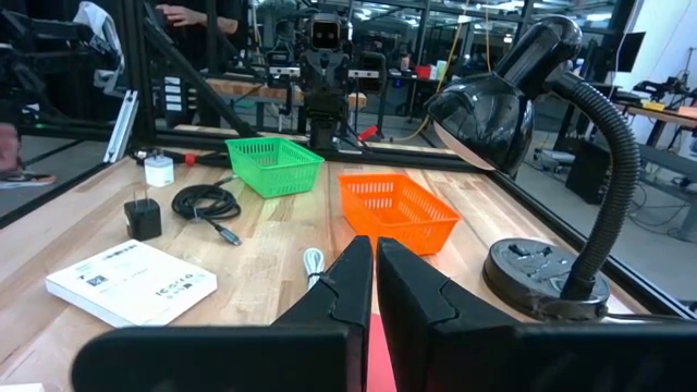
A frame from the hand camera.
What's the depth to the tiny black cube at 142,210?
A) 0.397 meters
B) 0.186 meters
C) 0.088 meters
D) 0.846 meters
A
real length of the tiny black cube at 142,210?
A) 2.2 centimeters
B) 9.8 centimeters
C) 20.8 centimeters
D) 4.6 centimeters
D
